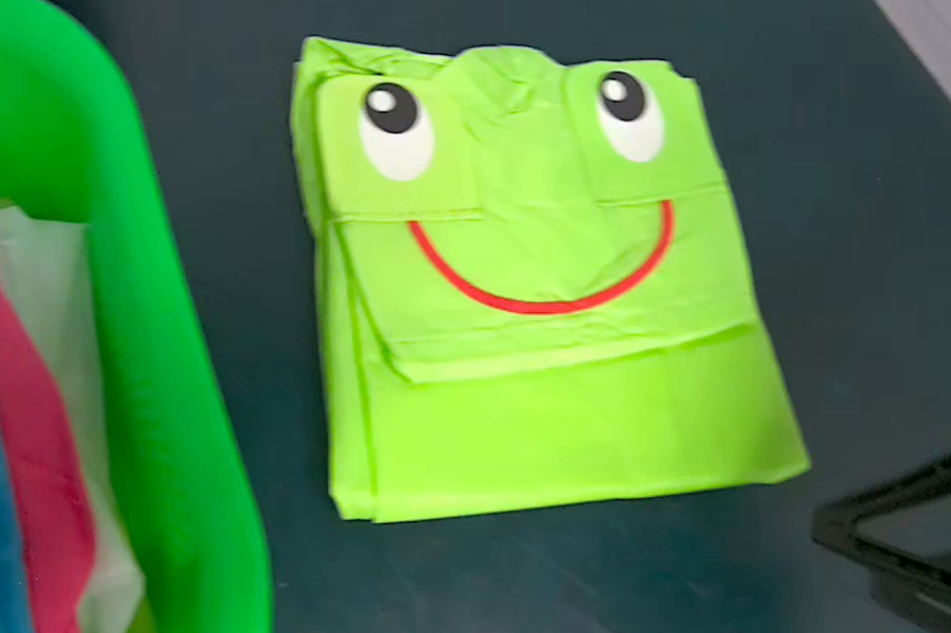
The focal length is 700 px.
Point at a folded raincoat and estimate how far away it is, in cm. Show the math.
Pixel: (541, 293)
Edge pixels: (525, 49), (573, 502)
Size in the image = sqrt((573 - 525)^2 + (502 - 49)^2) = 456 px
Real size ≈ 21.6 cm
Distance = focal length * real size / size in the image = 700 * 21.6 / 456 = 33.2 cm
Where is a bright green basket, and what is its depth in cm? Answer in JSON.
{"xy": [174, 400], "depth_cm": 20.6}
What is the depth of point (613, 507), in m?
0.32
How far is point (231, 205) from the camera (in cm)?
33.1
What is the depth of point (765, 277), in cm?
37.8
